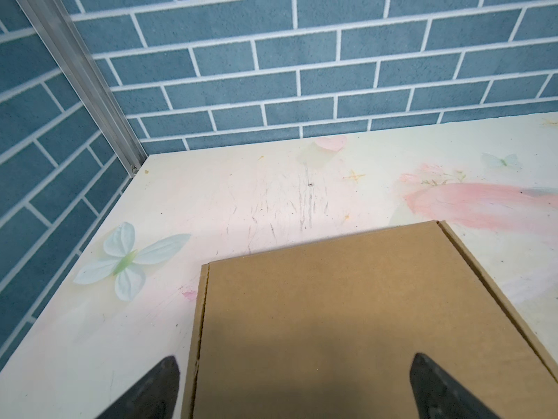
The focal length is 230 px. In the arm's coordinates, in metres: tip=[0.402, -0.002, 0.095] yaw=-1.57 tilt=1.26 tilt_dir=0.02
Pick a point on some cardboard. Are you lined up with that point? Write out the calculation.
Cardboard: at (316, 319)
Going straight down, the gripper lands at: (295, 396)
Gap right in the image ≈ 0.014 m
Gap up in the image ≈ 0.040 m
Image right, in the arm's axes = (cos(yaw), sin(yaw)) = (cos(-1.57), sin(-1.57)) = (0.001, -1.000)
Image up, in the arm's axes = (-sin(yaw), cos(yaw)) = (1.000, 0.001)
Move = gap right * image right + gap up * image up = 0.014 * (0.001, -1.000) + 0.040 * (1.000, 0.001) = (0.040, -0.014) m
New position = tip + move = (0.402, -0.002) + (0.040, -0.014) = (0.442, -0.016) m
Length of the move = sqrt(0.040^2 + (-0.014)^2) = 0.042 m
Lined up (within 0.02 m)? 0.042 >= 0.02, so no
